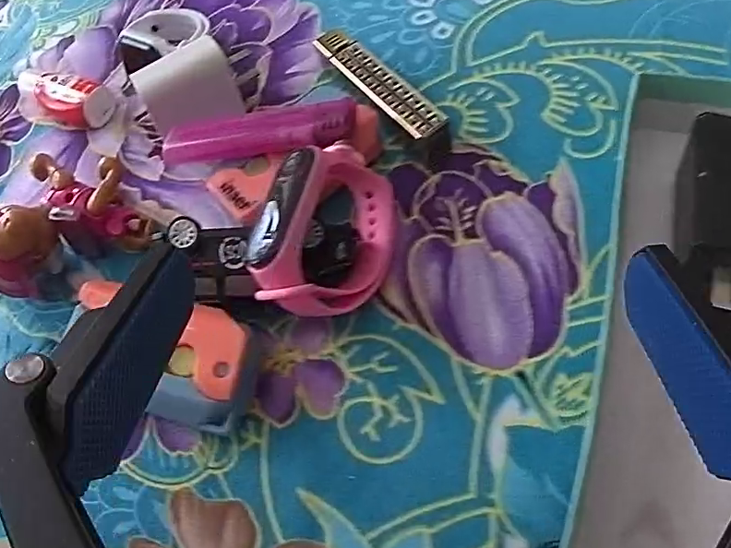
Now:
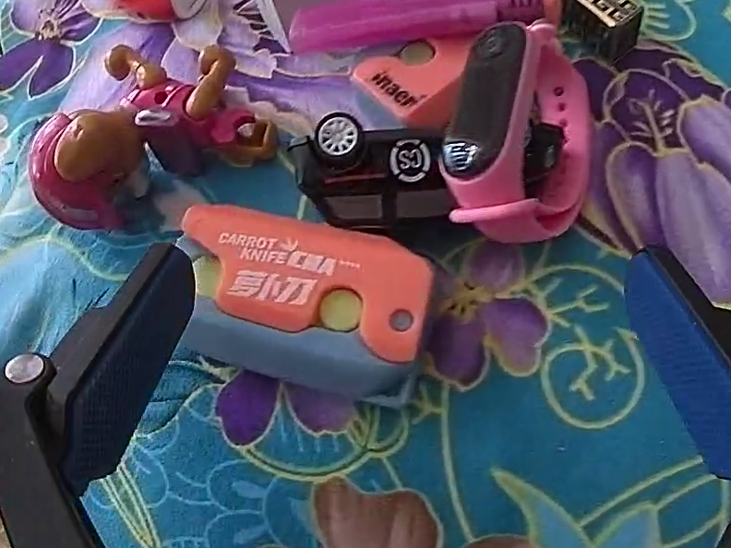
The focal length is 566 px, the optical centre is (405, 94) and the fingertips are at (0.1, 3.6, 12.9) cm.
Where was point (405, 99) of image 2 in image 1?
[242, 203]
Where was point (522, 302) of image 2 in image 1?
[328, 362]
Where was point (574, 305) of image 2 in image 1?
[369, 367]
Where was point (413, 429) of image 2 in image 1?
[241, 454]
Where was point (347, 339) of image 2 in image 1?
[186, 382]
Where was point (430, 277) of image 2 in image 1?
[245, 339]
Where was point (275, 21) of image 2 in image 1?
[161, 134]
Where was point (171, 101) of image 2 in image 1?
[76, 200]
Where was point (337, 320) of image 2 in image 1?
[179, 368]
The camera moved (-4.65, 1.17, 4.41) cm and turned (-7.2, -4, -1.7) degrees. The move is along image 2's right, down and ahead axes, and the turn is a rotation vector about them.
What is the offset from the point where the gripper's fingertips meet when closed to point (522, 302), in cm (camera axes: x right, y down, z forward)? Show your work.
In image 1: (328, 362)
Lens distortion: too large to triangulate
Depth: about 14.0 cm
Right of the camera: about 3.1 cm
Down from the camera: about 5.5 cm
From the fingertips = (right, down, depth) - fingertips = (3.1, 5.5, 14.0) - (0.1, 3.6, 12.9) = (3.0, 1.9, 1.1) cm
Would the fingertips close on that exact spot? no
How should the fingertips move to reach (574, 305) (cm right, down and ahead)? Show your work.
In image 1: (369, 367)
Lens distortion: too large to triangulate
Depth: about 13.7 cm
Right of the camera: about 4.4 cm
Down from the camera: about 5.6 cm
From the fingertips = (right, down, depth) - fingertips = (4.4, 5.6, 13.7) - (0.1, 3.6, 12.9) = (4.3, 2.0, 0.8) cm
Would the fingertips close on that exact spot? no
